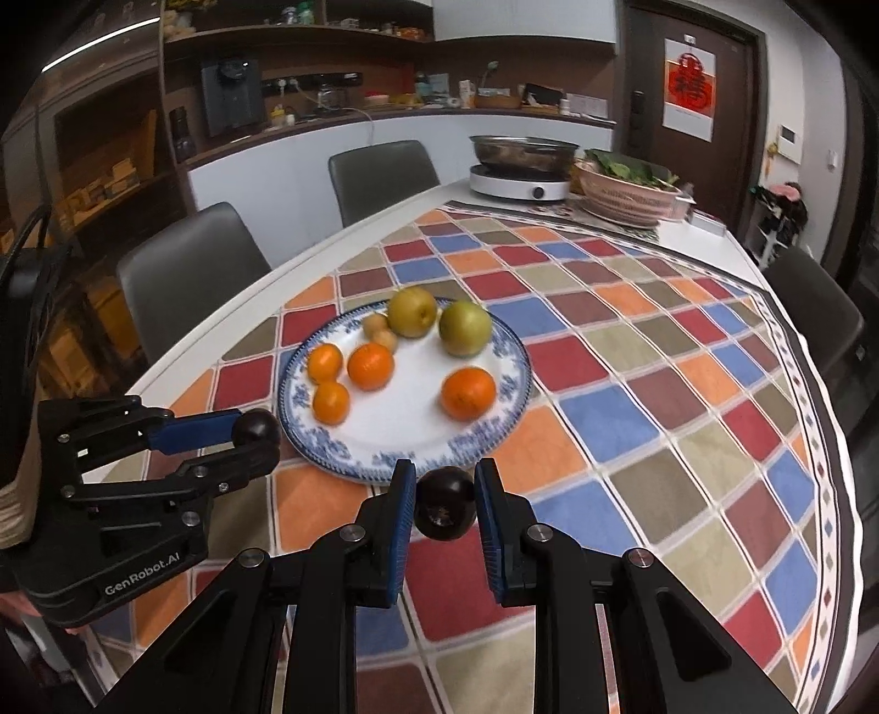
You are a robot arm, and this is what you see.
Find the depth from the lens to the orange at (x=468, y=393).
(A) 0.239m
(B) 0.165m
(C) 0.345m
(A) 0.239m
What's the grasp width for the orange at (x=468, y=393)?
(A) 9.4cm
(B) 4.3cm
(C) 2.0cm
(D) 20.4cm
(B) 4.3cm
